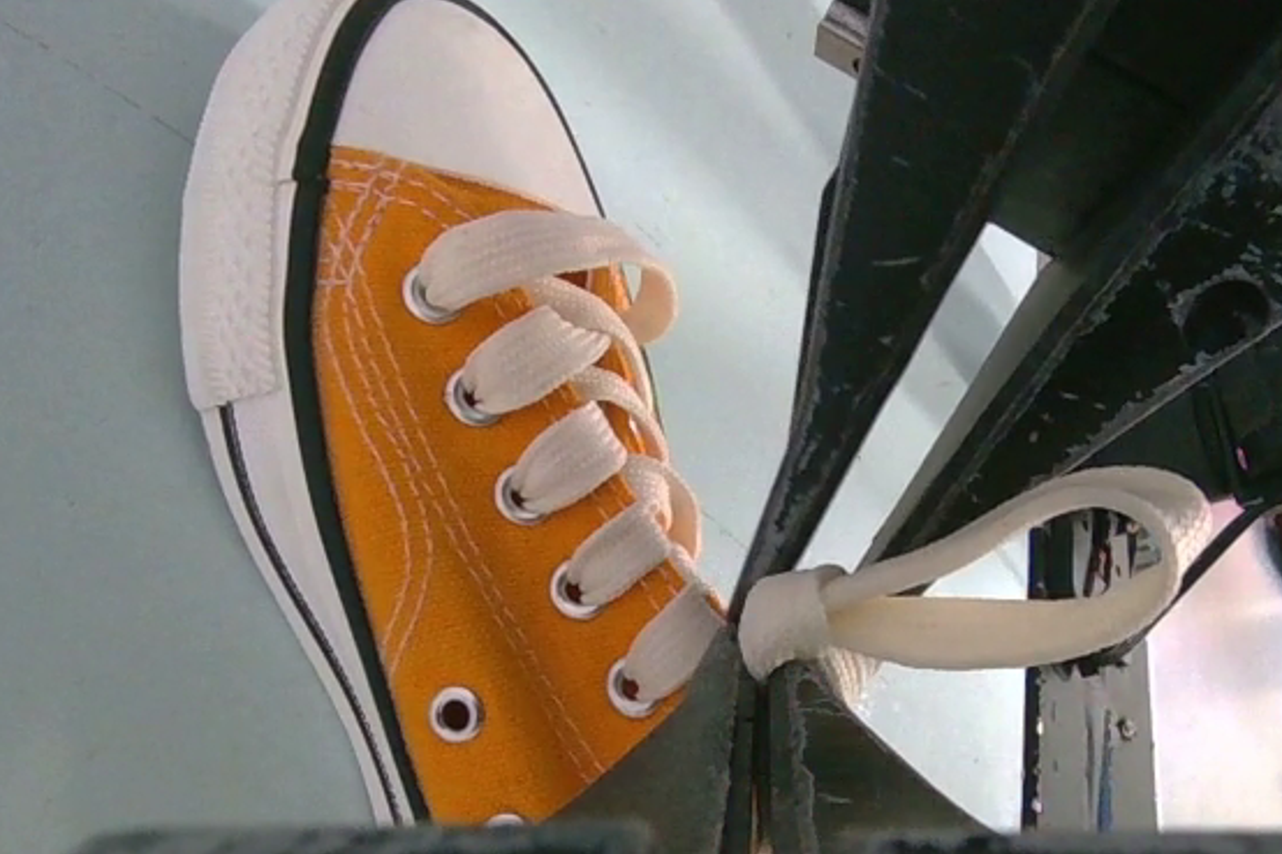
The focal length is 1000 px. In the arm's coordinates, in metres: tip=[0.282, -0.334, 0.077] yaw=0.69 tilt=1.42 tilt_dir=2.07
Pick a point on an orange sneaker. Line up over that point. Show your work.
Orange sneaker: pixel (408, 498)
Going straight down, the gripper lands at: (765, 641)
Error right in the image ≈ -0.042 m
Error up in the image ≈ 0.019 m
Image right, in the arm's axes = (cos(yaw), sin(yaw)) = (cos(0.69), sin(0.69)) = (0.771, 0.637)
Image up, in the arm's axes = (-sin(yaw), cos(yaw)) = (-0.637, 0.771)
Move = error right × image right + error up × image up = -0.042 × (0.771, 0.637) + 0.019 × (-0.637, 0.771) = (-0.044, -0.012) m
Goal = tip + move = (0.282, -0.334) + (-0.044, -0.012) = (0.238, -0.346) m
Distance to move = √((-0.044)² + (-0.012)²) = 0.046 m
Already lined up (within 0.02 m)? 0.046 ≥ 0.02, so no
